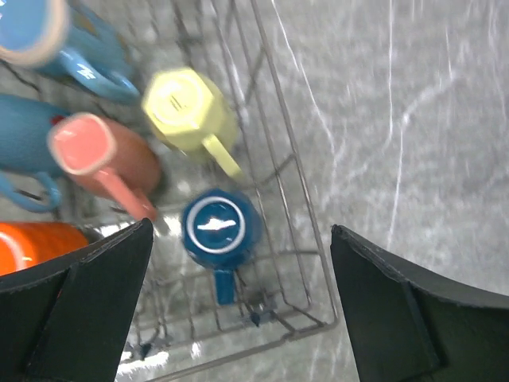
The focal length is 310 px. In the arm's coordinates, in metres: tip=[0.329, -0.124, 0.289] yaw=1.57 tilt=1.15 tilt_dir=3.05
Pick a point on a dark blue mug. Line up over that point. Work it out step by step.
Dark blue mug: at (219, 224)
Where the gripper would land: (219, 249)
Gap right in the image ≈ -0.001 m
Gap up in the image ≈ 0.020 m
Image right, in the arm's axes = (cos(yaw), sin(yaw)) = (cos(1.57), sin(1.57)) = (0.001, 1.000)
Image up, in the arm's axes = (-sin(yaw), cos(yaw)) = (-1.000, 0.001)
Move = gap right * image right + gap up * image up = -0.001 * (0.001, 1.000) + 0.020 * (-1.000, 0.001) = (-0.020, -0.001) m
Target = tip + move = (0.329, -0.124) + (-0.020, -0.001) = (0.309, -0.125) m
Distance to move = sqrt((-0.020)^2 + (-0.001)^2) = 0.02002 m
Lined up before the move (within 0.02 m)? 0.02002 >= 0.02, so no
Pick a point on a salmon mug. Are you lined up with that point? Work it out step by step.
Salmon mug: at (95, 155)
Where the gripper would land: (219, 249)
Gap right in the image ≈ -0.108 m
Gap up in the image ≈ 0.076 m
Image right, in the arm's axes = (cos(yaw), sin(yaw)) = (cos(1.57), sin(1.57)) = (0.001, 1.000)
Image up, in the arm's axes = (-sin(yaw), cos(yaw)) = (-1.000, 0.001)
Move = gap right * image right + gap up * image up = -0.108 * (0.001, 1.000) + 0.076 * (-1.000, 0.001) = (-0.076, -0.108) m
Target = tip + move = (0.329, -0.124) + (-0.076, -0.108) = (0.253, -0.232) m
Distance to move = sqrt((-0.076)^2 + (-0.108)^2) = 0.132 m
Lined up (within 0.02 m)? 0.132 >= 0.02, so no
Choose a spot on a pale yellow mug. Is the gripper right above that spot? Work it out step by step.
Pale yellow mug: at (188, 111)
Where the gripper would land: (219, 249)
Gap right in the image ≈ -0.033 m
Gap up in the image ≈ 0.120 m
Image right, in the arm's axes = (cos(yaw), sin(yaw)) = (cos(1.57), sin(1.57)) = (0.001, 1.000)
Image up, in the arm's axes = (-sin(yaw), cos(yaw)) = (-1.000, 0.001)
Move = gap right * image right + gap up * image up = -0.033 * (0.001, 1.000) + 0.120 * (-1.000, 0.001) = (-0.120, -0.033) m
Target = tip + move = (0.329, -0.124) + (-0.120, -0.033) = (0.209, -0.157) m
Distance to move = sqrt((-0.120)^2 + (-0.033)^2) = 0.124 m
Lined up (within 0.02 m)? 0.124 >= 0.02, so no
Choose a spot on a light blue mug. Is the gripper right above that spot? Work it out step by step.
Light blue mug: at (40, 33)
Where the gripper would land: (219, 249)
Gap right in the image ≈ -0.163 m
Gap up in the image ≈ 0.179 m
Image right, in the arm's axes = (cos(yaw), sin(yaw)) = (cos(1.57), sin(1.57)) = (0.001, 1.000)
Image up, in the arm's axes = (-sin(yaw), cos(yaw)) = (-1.000, 0.001)
Move = gap right * image right + gap up * image up = -0.163 * (0.001, 1.000) + 0.179 * (-1.000, 0.001) = (-0.179, -0.163) m
Target = tip + move = (0.329, -0.124) + (-0.179, -0.163) = (0.150, -0.287) m
Distance to move = sqrt((-0.179)^2 + (-0.163)^2) = 0.242 m
Lined up (within 0.02 m)? 0.242 >= 0.02, so no
